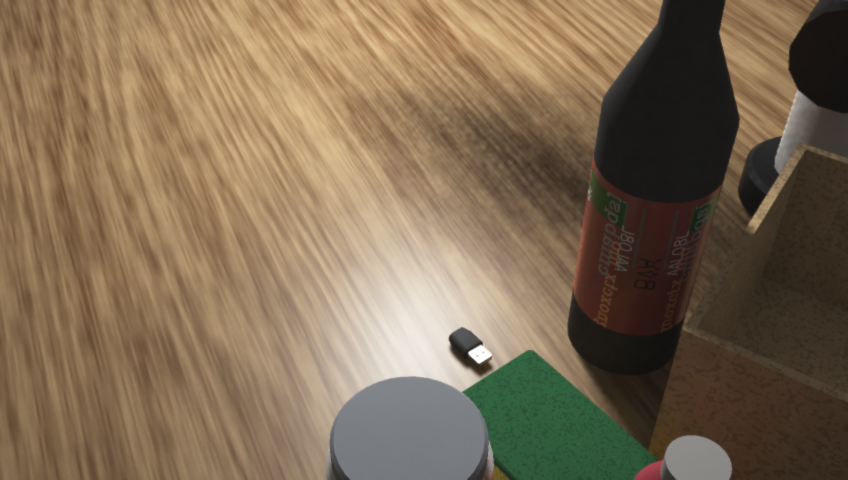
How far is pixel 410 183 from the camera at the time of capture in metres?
0.76

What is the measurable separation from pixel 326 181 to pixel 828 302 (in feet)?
1.31

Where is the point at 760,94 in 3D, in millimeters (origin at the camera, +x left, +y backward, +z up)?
(-317, -860, 137)

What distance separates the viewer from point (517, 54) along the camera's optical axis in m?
0.91

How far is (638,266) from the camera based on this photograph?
544 mm

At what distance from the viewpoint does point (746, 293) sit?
630 mm

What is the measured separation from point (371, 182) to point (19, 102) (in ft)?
1.16

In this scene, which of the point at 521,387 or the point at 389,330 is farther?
the point at 389,330

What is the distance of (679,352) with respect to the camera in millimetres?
490

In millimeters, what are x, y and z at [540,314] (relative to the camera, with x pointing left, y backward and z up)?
(-83, -651, -53)

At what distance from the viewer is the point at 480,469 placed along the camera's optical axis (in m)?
0.42

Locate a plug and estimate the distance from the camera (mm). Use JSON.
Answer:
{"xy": [469, 346], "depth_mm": 615}

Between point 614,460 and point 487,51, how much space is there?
0.51 metres

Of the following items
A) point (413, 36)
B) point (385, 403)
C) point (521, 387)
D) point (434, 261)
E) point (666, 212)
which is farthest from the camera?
point (413, 36)

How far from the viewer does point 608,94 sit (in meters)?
0.51

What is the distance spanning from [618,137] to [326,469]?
0.23 metres

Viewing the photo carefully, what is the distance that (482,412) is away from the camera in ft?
1.78

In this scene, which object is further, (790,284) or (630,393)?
(790,284)
